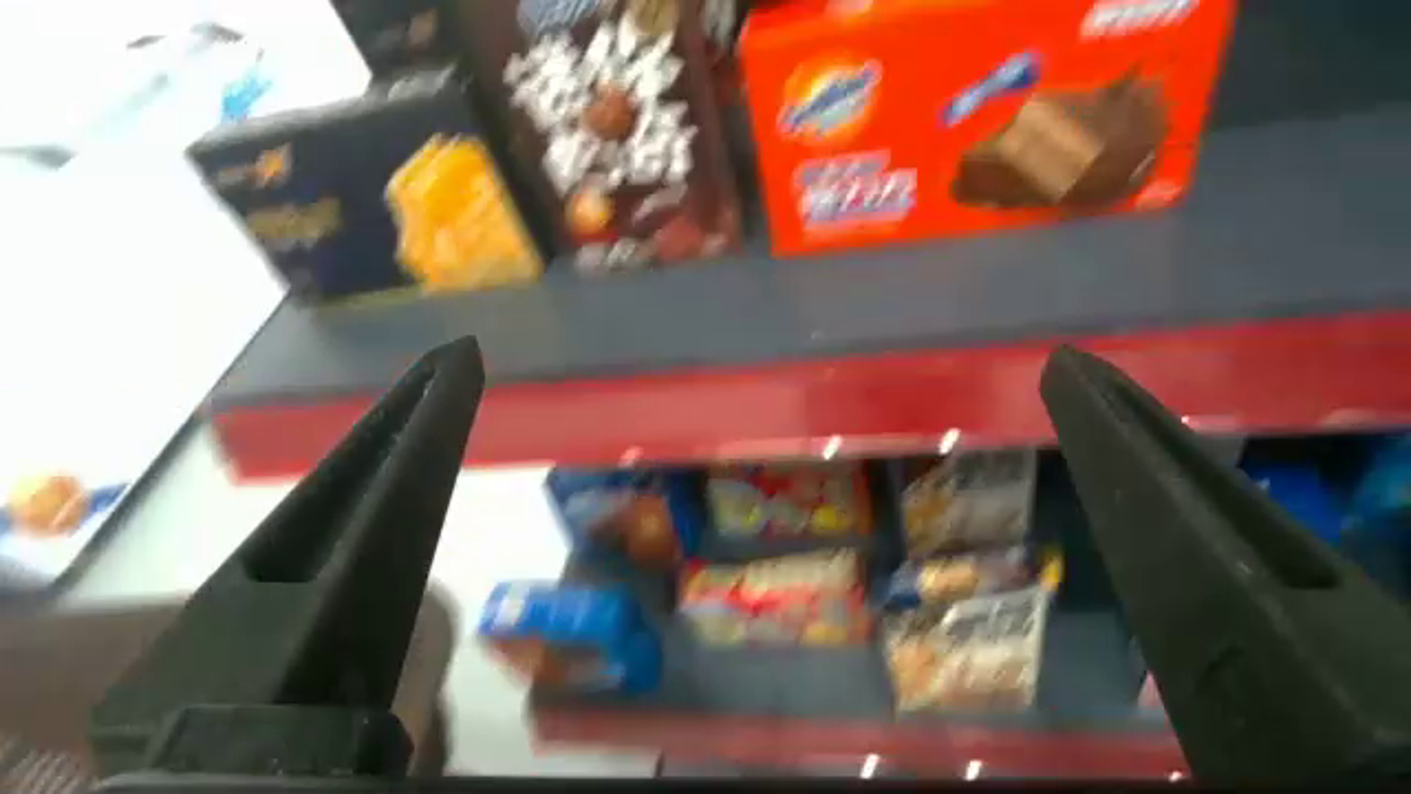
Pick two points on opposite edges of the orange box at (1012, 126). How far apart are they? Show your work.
Physical size: about 17.6 cm
Edge pixels: (755, 126), (1200, 126)
Size in pixels = 1200 - 755 = 445 px
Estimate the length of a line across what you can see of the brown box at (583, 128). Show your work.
Physical size: about 9.7 cm
Edge pixels: (507, 143), (715, 103)
Size in pixels = sqrt((715 - 507)^2 + (143 - 103)^2) = 212 px
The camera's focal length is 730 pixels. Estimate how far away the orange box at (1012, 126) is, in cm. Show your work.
Depth = focal length * physical size / size in pixels = 730 * 17.6 / 445 = 28.9 cm
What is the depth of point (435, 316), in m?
0.39
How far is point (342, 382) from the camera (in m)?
0.36
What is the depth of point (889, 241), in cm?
33.6
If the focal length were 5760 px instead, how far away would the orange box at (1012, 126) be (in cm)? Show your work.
Depth = focal length * physical size / size in pixels = 5760 * 17.6 / 445 = 227.8 cm
